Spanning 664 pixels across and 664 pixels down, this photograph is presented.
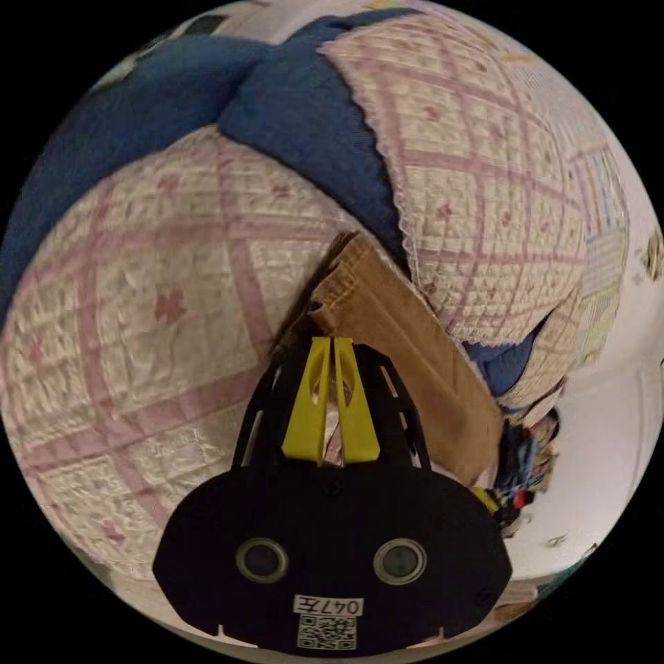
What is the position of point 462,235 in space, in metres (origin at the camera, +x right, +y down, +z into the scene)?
(0.357, -0.282, 0.423)

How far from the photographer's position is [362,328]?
40.3 centimetres

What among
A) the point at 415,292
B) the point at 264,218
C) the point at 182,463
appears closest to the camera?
the point at 182,463

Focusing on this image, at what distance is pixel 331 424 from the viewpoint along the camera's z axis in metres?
0.29

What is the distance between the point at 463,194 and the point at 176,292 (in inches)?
25.21

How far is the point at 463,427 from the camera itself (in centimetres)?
64.5

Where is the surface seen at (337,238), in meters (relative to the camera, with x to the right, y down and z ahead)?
(0.012, -0.246, 0.445)

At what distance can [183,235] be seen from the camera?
225 millimetres

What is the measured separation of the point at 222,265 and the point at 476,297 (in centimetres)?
74.6

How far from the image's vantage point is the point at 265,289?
0.30 metres

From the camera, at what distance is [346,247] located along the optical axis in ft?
1.32

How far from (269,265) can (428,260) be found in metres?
0.44

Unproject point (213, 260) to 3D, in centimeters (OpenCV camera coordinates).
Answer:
(-18.5, -12.0, 25.3)

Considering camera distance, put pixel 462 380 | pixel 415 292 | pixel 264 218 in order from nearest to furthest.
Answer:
pixel 264 218 < pixel 415 292 < pixel 462 380

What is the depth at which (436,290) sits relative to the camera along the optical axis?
59.0 cm

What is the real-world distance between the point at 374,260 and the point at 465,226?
28.1 cm

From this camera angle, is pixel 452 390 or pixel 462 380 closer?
pixel 452 390

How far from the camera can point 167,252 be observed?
0.678ft

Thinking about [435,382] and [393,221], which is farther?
[435,382]

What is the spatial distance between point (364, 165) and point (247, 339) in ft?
1.43

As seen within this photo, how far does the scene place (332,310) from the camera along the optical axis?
36.4 cm

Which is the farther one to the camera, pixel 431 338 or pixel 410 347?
pixel 431 338

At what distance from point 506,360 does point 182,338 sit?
1531mm
